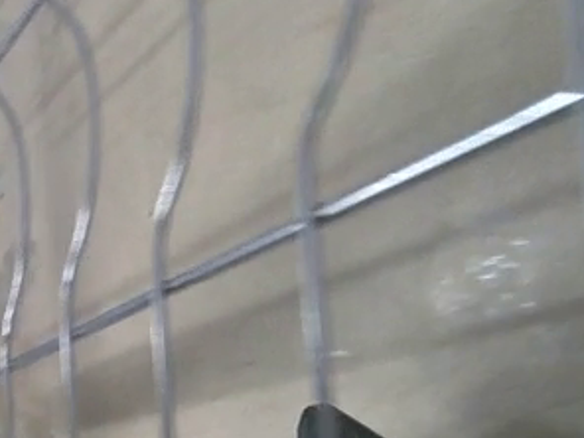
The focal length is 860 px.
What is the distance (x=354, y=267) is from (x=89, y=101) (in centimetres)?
13.5

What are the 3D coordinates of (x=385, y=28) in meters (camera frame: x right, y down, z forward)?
(0.017, -0.036, 0.177)

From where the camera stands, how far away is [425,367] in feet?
0.531

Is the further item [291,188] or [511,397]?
[291,188]

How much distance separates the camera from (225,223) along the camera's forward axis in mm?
215

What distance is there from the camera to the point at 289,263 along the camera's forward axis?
0.194m

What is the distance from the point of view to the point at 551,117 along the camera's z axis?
14.8cm

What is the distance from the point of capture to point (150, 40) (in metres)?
0.250

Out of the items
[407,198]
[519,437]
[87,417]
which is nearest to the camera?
[519,437]

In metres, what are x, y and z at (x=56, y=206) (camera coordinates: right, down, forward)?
(-0.083, -0.005, 0.297)

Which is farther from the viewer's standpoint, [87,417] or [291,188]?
[87,417]

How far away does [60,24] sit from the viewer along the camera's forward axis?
0.300 m

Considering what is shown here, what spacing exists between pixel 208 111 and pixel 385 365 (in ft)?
0.285

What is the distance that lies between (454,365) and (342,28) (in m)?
0.073

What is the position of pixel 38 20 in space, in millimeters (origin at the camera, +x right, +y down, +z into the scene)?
(-95, -74, 319)

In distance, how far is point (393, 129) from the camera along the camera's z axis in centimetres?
17.4

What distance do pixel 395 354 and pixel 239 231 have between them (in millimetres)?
57

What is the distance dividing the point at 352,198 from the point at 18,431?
19.5cm

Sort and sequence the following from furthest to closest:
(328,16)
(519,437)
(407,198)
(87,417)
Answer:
(87,417) → (328,16) → (407,198) → (519,437)

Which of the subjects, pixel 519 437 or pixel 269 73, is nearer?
pixel 519 437

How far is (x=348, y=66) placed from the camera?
0.185m

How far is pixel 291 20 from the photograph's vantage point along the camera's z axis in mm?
200
